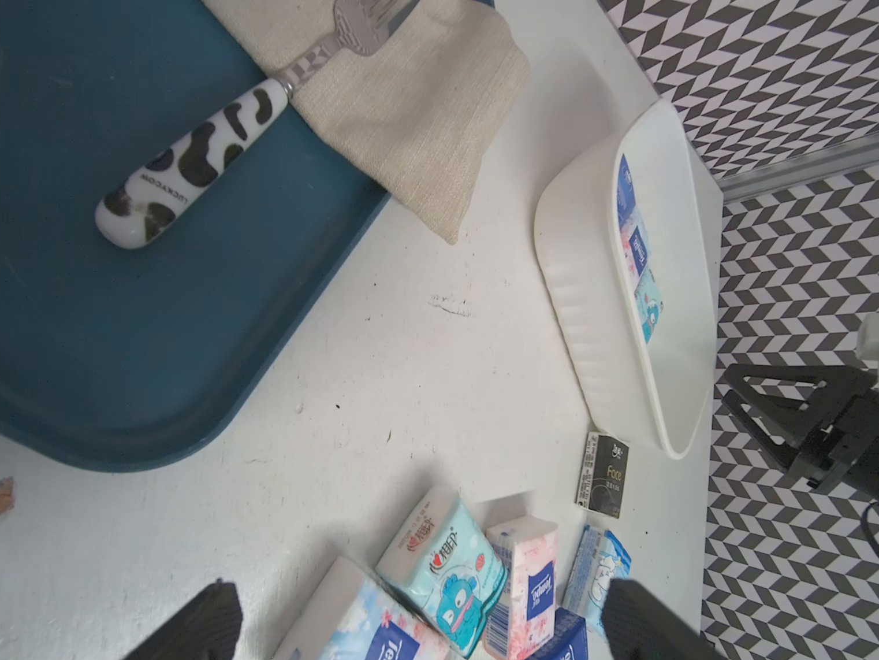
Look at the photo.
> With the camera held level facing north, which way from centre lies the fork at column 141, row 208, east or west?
West.
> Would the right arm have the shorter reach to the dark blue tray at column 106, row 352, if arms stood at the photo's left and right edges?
No.
